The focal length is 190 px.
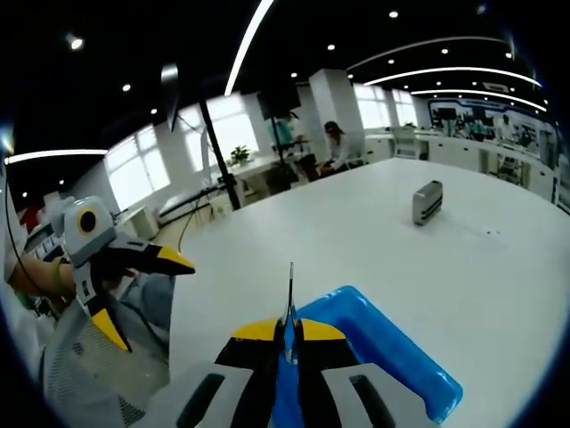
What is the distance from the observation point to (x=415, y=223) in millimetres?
330

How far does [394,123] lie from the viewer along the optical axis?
4.600 m

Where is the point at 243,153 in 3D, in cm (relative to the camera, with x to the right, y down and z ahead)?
(-73.3, -124.9, 290.1)

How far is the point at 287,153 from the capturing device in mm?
2149

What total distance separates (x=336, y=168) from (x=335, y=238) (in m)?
1.891

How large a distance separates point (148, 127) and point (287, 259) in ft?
14.772

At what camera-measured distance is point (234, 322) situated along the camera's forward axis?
0.775 ft

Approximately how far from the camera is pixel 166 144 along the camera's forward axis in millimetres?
3136

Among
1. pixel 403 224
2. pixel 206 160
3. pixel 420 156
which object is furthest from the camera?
pixel 420 156

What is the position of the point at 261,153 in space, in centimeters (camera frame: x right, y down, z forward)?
(-59.4, -170.2, 400.5)

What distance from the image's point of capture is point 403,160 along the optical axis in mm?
861

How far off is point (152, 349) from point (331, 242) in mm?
367

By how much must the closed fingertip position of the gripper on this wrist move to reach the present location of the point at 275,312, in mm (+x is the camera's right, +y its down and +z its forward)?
(-20, 53, 114)

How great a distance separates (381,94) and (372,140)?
10.856 feet

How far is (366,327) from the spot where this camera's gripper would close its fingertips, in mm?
91

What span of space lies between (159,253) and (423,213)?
1.419 feet

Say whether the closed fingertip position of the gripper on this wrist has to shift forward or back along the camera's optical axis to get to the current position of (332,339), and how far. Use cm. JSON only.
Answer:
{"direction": "back", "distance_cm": 4.8}

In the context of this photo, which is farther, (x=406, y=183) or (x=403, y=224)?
(x=406, y=183)

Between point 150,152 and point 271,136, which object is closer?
point 271,136

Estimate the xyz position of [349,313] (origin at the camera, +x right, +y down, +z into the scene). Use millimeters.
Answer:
(67, 92, 182)

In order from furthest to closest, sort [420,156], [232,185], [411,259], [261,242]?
[420,156]
[232,185]
[261,242]
[411,259]

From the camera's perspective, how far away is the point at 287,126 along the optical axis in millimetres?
1697

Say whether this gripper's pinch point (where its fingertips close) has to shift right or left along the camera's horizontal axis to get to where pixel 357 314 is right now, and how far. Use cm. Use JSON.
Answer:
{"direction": "right", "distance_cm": 6.8}

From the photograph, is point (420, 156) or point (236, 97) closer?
point (420, 156)

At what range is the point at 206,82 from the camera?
2.568 metres

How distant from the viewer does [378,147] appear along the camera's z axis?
8.827 ft
